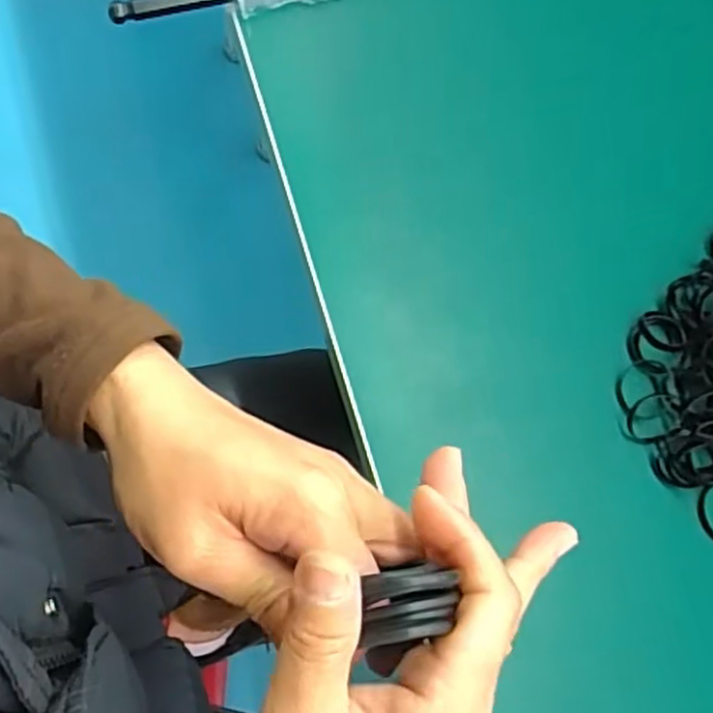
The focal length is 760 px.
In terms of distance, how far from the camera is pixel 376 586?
0.721 feet

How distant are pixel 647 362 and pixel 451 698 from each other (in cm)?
22.3

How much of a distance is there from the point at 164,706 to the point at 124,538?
95mm

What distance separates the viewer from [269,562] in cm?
23.8

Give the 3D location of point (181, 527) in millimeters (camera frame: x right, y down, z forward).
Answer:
(-55, 54, 229)

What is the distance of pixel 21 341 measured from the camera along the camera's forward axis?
25.4 centimetres

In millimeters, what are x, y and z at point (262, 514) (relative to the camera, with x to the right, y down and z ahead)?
(-29, 49, 229)

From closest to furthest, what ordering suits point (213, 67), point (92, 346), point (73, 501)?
point (92, 346) → point (73, 501) → point (213, 67)

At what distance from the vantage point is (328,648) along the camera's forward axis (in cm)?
20.7

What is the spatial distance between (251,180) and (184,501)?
1.062 m

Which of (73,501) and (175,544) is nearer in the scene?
(175,544)

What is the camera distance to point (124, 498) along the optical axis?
240mm

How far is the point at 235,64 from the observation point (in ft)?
4.123

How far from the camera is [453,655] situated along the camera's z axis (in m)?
0.218

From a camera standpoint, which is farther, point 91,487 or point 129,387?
point 91,487

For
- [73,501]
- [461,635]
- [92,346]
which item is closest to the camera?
[461,635]

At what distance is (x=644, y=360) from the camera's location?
0.382m

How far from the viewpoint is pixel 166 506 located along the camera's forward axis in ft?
0.758

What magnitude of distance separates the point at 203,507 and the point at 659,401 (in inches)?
9.55

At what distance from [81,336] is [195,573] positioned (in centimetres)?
8.8

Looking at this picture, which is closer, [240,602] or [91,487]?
[240,602]

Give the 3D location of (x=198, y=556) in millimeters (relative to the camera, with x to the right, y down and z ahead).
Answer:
(-50, 63, 228)

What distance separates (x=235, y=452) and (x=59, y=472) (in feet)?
0.657
